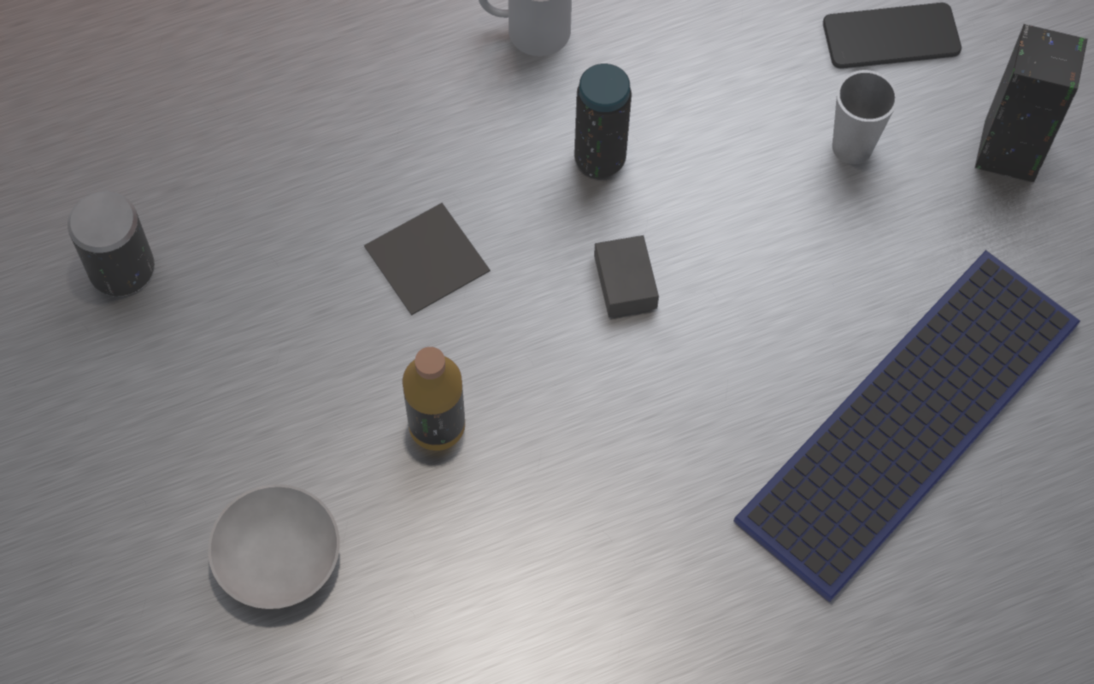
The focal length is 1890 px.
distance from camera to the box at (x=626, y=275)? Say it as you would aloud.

seven feet

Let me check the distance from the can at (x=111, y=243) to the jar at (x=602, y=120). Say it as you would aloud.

two feet

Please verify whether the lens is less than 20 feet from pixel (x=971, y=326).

yes

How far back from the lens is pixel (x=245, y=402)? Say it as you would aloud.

seven feet

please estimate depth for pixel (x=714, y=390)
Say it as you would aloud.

seven feet

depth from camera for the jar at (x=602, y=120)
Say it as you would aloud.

seven feet

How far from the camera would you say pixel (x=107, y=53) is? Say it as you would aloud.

seven feet

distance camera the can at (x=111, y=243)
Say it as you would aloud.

seven feet

